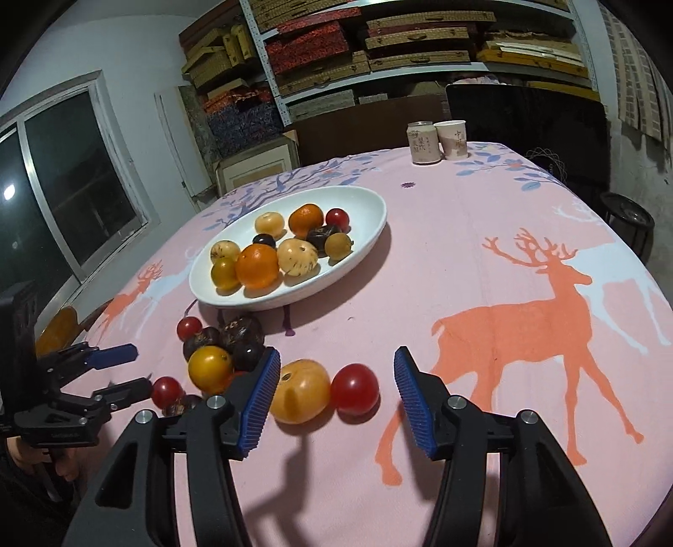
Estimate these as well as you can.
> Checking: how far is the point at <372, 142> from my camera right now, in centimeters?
Around 124.1 cm.
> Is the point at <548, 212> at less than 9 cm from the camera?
no
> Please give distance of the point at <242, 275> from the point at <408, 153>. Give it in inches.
I get 20.6 in.
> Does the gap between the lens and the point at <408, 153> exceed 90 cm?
no
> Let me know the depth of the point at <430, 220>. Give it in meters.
Depth: 0.300 m.
